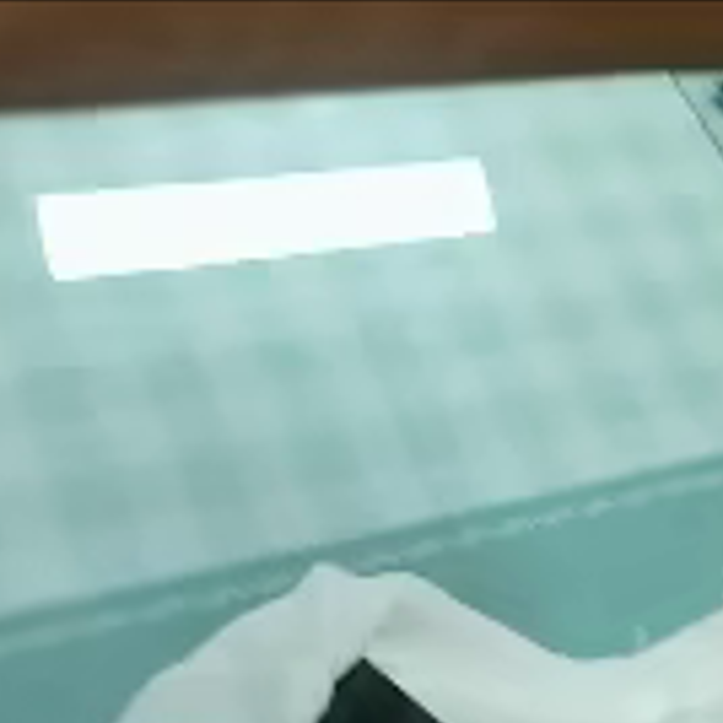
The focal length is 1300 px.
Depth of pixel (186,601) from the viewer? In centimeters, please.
Somewhere near 72.2 cm.
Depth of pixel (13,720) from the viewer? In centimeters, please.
Somewhere near 64.8 cm.
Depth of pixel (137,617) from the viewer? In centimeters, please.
Somewhere near 70.5 cm.
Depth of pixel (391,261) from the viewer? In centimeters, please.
Somewhere near 92.7 cm.
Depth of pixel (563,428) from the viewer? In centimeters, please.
Somewhere near 89.4 cm.
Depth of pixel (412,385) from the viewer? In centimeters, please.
Somewhere near 87.0 cm.
